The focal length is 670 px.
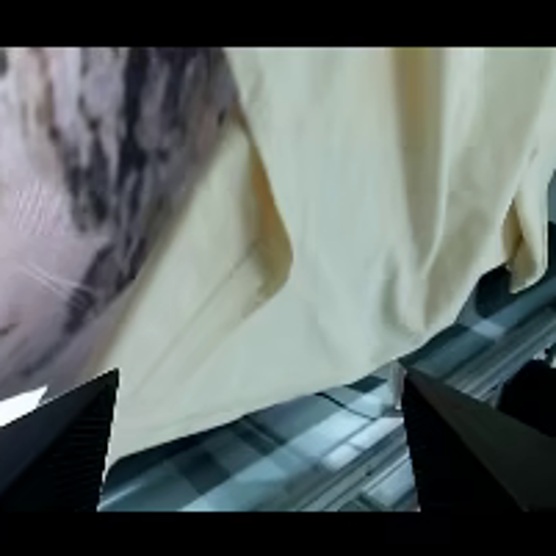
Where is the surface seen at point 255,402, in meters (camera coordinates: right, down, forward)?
(-0.014, 0.077, 0.410)

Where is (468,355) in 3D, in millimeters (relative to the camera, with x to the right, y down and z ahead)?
(199, 81, 699)

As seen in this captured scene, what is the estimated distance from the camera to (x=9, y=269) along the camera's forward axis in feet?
0.828

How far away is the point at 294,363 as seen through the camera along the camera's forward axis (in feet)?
1.404

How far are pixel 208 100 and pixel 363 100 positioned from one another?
11.2cm

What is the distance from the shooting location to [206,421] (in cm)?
38.1

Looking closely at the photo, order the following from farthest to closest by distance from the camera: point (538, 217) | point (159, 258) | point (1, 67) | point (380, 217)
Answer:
point (538, 217) → point (380, 217) → point (159, 258) → point (1, 67)

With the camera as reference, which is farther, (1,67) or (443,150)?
(443,150)

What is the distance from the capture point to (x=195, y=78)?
0.284 m

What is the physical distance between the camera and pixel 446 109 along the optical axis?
437 millimetres

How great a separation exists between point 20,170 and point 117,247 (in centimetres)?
6.2

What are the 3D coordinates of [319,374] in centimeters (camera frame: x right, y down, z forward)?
(2.8, 6.6, 45.6)

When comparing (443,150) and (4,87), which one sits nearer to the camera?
(4,87)

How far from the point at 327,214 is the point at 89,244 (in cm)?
15.7

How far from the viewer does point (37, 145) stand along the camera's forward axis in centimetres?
24.1

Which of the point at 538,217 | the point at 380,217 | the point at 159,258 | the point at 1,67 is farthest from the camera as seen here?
the point at 538,217

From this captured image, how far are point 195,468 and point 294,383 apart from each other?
0.084m

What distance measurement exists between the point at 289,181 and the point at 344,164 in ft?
0.154

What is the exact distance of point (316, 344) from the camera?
1.441 feet

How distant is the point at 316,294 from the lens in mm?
415

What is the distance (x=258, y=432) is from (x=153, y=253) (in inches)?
7.51

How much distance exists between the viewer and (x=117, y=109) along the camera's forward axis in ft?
0.856

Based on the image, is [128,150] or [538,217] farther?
[538,217]
